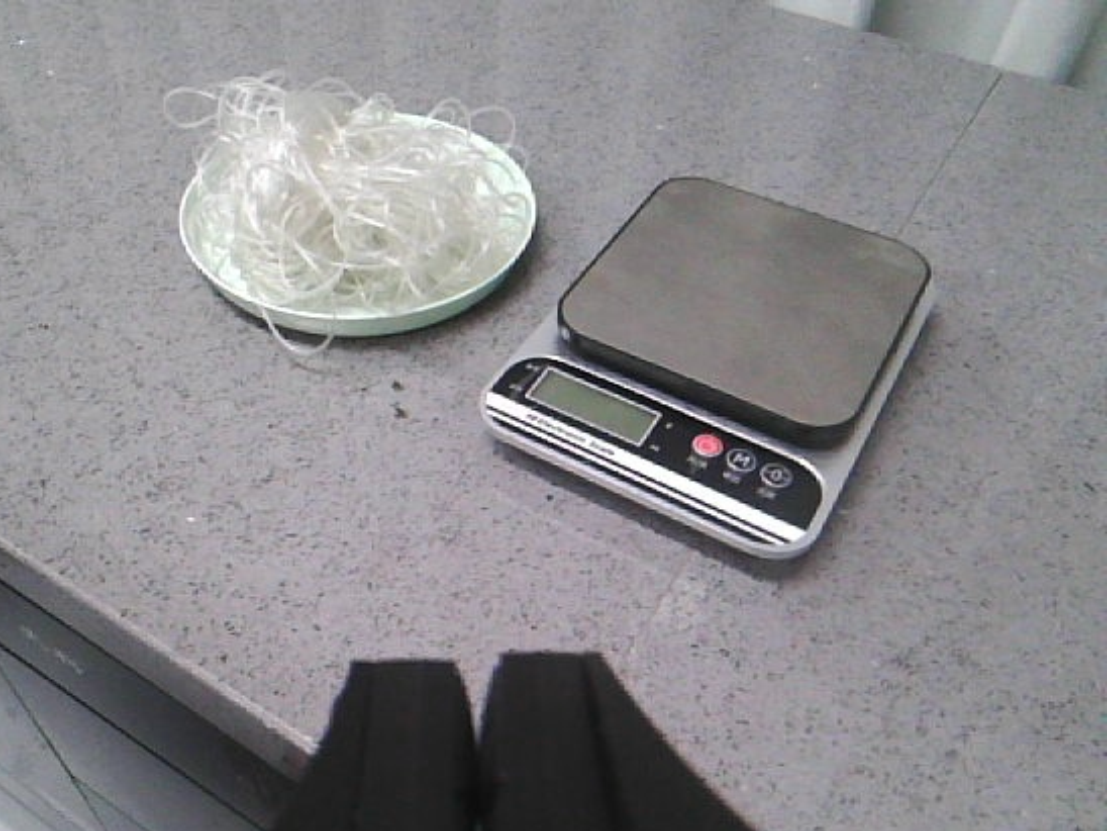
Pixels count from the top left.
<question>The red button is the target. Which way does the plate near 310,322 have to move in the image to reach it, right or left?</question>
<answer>Right</answer>
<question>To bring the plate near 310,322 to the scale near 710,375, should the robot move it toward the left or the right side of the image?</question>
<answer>Right</answer>
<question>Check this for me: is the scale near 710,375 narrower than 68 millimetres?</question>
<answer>No</answer>
